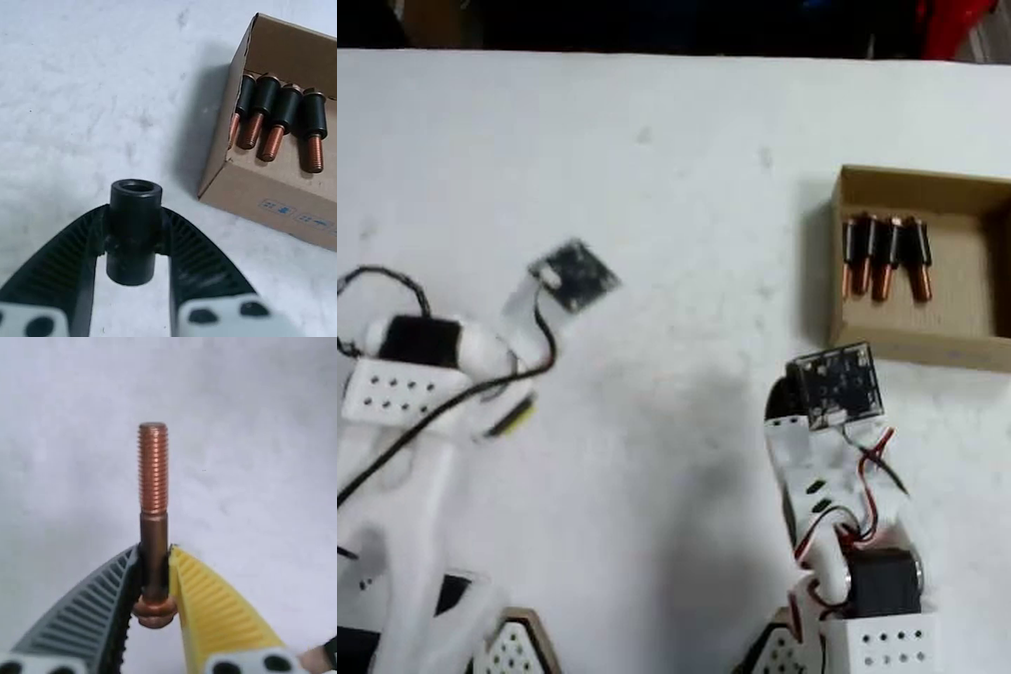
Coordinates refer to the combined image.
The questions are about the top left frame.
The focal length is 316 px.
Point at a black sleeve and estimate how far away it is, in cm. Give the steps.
Location: (133, 224)
Edges: (136, 179), (136, 285)
Size in the image = 285 - 179 = 106 px
True size: about 4.4 cm
Depth = focal length * true size / size in the image = 316 * 4.4 / 106 = 13.1 cm
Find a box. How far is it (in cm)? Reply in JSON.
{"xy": [271, 193], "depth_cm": 17.8}
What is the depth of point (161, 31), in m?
0.30
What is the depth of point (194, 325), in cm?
7.3
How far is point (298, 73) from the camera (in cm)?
26.8
